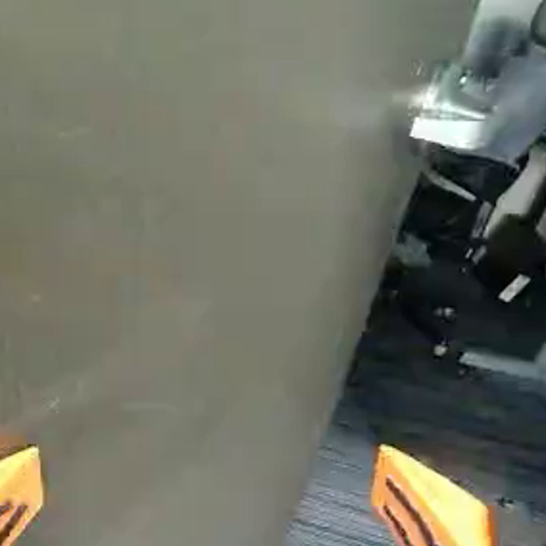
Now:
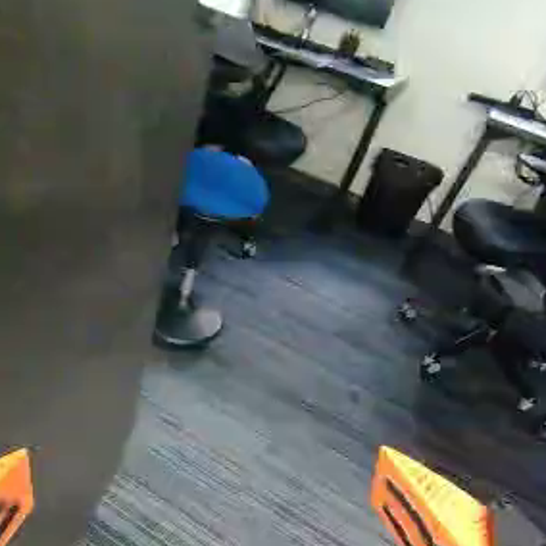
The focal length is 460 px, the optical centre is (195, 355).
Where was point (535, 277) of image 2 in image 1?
[413, 236]
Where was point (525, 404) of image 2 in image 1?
[439, 349]
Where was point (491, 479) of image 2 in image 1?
[423, 422]
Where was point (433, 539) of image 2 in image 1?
on the gripper
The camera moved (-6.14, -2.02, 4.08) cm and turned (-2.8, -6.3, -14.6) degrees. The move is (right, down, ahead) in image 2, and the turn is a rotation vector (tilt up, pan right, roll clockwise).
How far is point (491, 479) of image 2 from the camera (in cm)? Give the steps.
In image 1: (423, 422)
Lens distortion: small
Corrected for the turn = (423, 422) rotated by (2.8, 6.3, 14.6) degrees = (463, 467)
Disparity in x = 463 - 491 = -28 px
Pixels from centre = 463 - 195 = 268 px
Depth = (focal length * move right - pixels from centre * move ahead) / disparity = (460 * (-6.14) - 268 * 4.08) / (-28) = (-2824.4 - 1093.44) / (-28) = -3917.84 / (-28) = 139.9 cm
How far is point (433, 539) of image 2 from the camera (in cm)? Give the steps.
In image 1: it moves with the camera, so can't triangulate
Estimated depth ~ 13.9 cm
